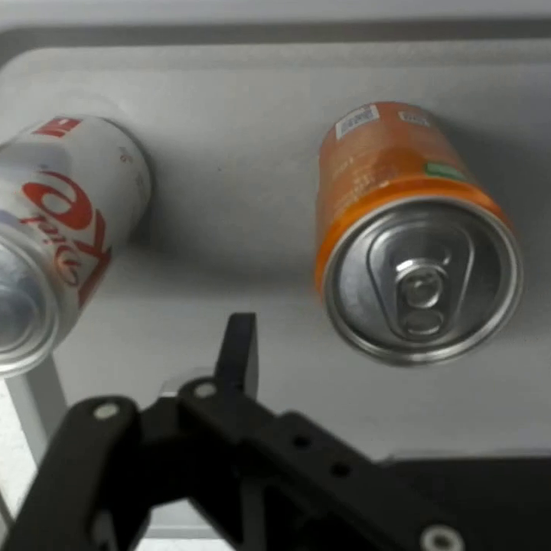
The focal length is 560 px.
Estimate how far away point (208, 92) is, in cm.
22.7
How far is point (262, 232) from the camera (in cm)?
25.7
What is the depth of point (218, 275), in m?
0.269
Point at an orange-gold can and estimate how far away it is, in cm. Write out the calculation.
Pixel: (418, 266)
Opposite edges: (315, 278), (486, 192)
Apparent span = √((486 − 315)² + (278 − 192)²) = 191 px
Real span ≈ 5.0 cm
Depth = focal length × real span ÷ apparent span = 560 × 5.0 ÷ 191 = 14.7 cm
